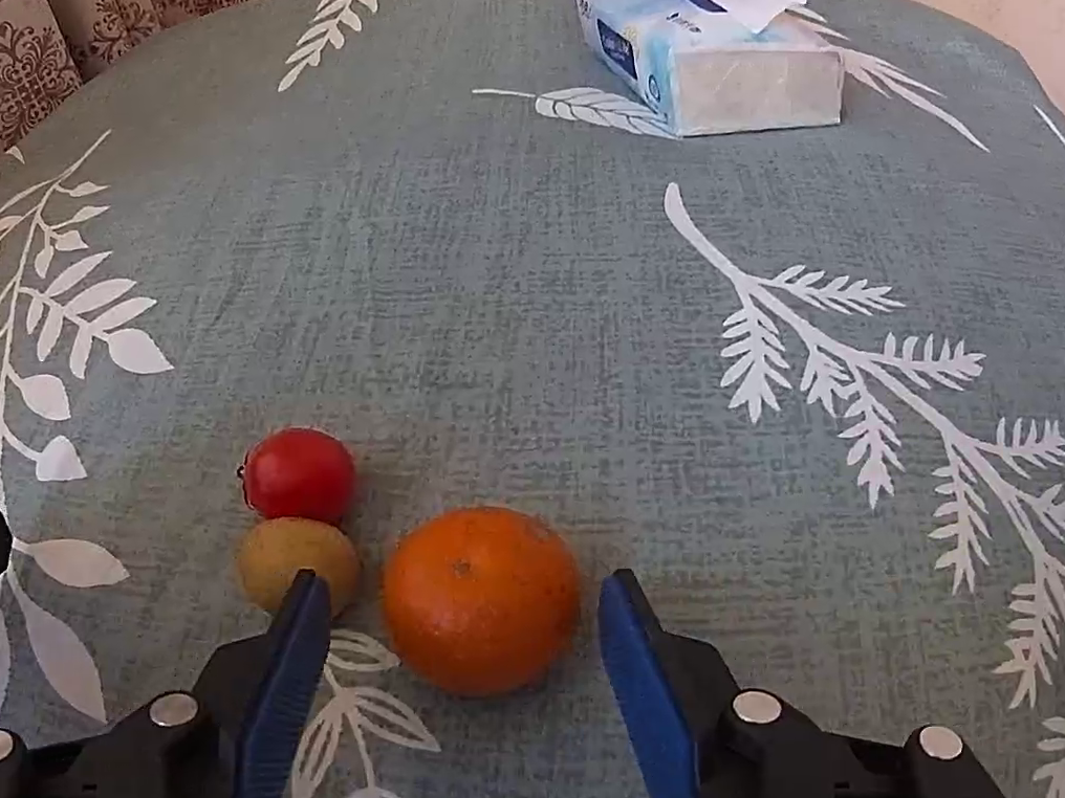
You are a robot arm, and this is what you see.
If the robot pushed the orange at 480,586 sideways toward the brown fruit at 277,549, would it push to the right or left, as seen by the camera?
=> left
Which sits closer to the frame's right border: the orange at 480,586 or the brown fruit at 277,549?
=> the orange
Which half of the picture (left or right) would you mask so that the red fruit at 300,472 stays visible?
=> right
